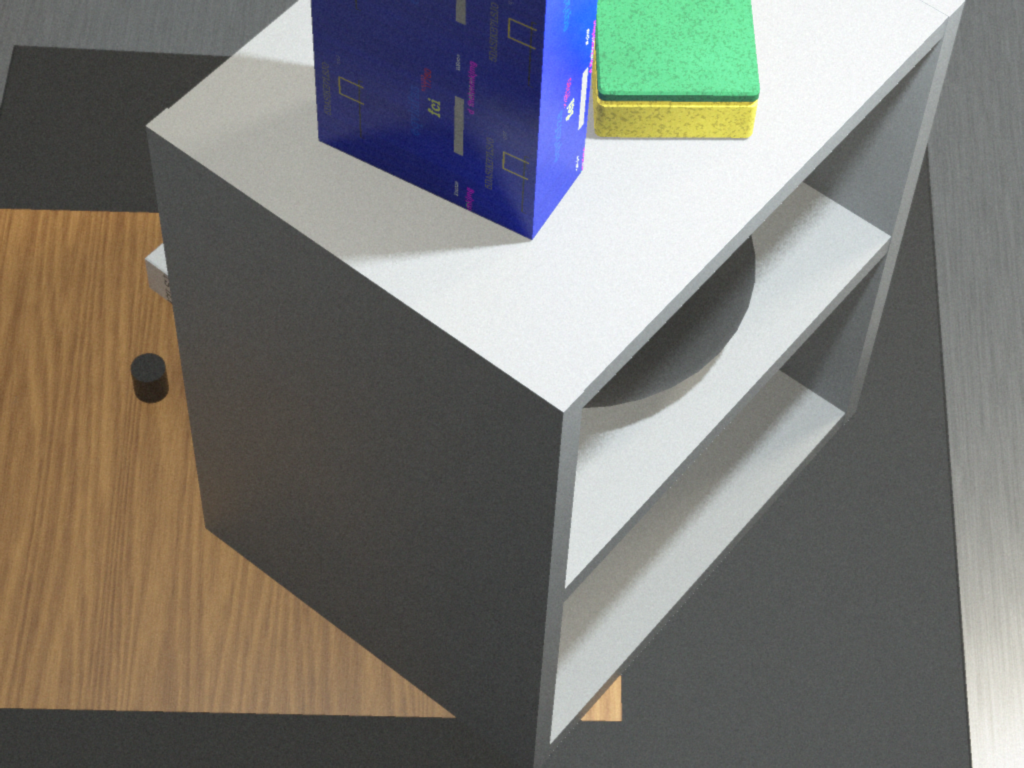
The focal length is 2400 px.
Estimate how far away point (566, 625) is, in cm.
118.6
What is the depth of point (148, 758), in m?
1.152
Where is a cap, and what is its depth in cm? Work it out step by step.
Pixel: (149, 378)
Edges: (145, 353), (153, 402)
Span in the image = √((153 - 145)² + (402 - 353)²) = 50 px
Physical span ≈ 2.6 cm
Depth = focal length × physical span / span in the image = 2400 × 2.6 / 50 = 124.8 cm
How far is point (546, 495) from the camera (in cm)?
94.8
